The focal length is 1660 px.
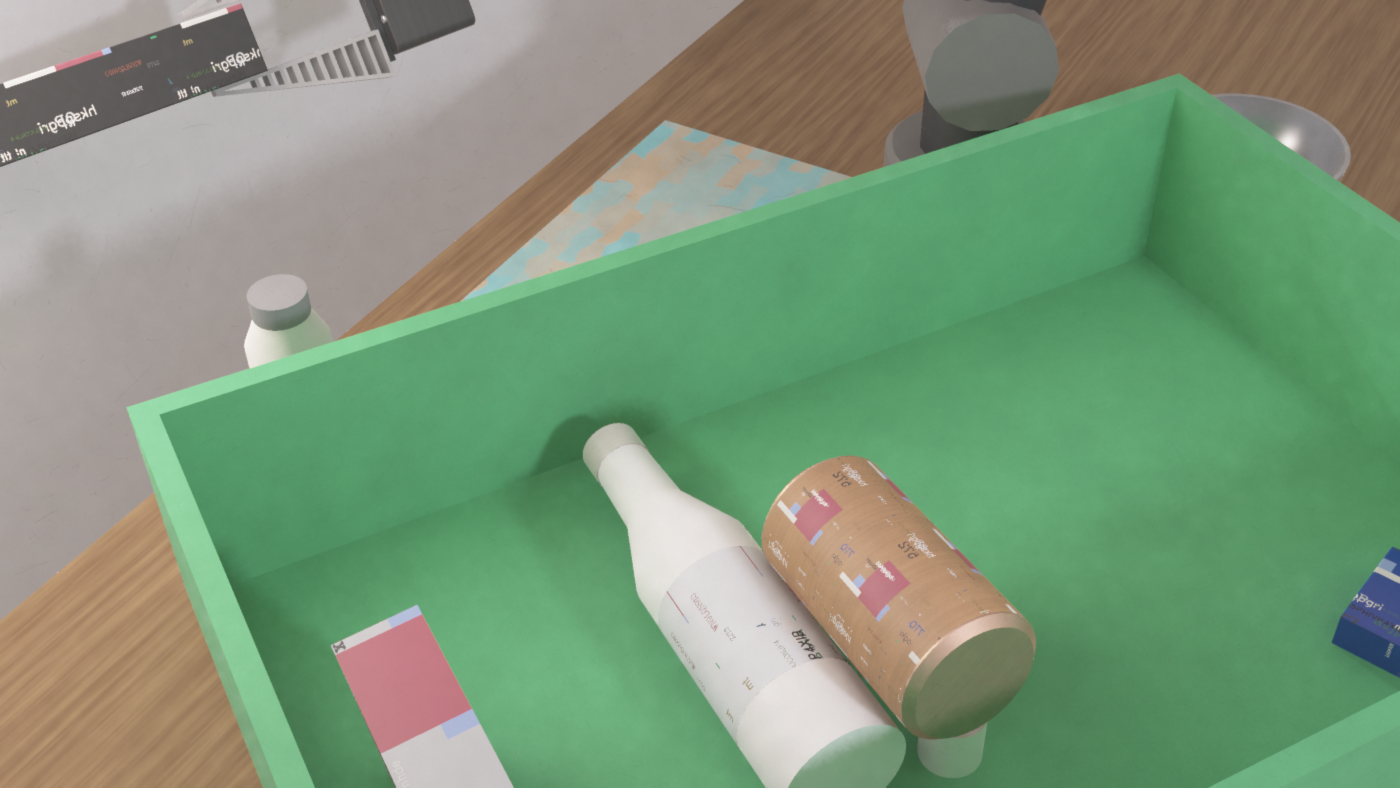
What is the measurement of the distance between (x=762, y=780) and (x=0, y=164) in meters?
0.539

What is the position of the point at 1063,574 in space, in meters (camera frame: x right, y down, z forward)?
(0.179, 0.089, 0.819)

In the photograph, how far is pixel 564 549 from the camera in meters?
0.838

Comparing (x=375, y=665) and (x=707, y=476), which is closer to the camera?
(x=375, y=665)

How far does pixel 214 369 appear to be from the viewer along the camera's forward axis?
121.4cm

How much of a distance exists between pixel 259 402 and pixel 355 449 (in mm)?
61

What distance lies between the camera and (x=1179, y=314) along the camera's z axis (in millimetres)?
972

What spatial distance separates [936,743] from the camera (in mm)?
717

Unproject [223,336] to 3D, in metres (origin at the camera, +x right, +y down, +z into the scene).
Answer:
(-0.347, -0.042, 1.210)

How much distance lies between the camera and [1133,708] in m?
0.756

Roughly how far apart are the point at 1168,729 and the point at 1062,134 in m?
0.339

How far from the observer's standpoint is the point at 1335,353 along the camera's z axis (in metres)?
0.892

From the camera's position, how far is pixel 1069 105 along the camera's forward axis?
3.785 feet

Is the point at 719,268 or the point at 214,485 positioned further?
the point at 719,268

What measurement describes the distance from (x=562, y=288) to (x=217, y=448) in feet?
0.587

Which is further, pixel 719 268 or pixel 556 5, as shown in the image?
pixel 556 5

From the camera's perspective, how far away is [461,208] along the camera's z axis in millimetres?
1421
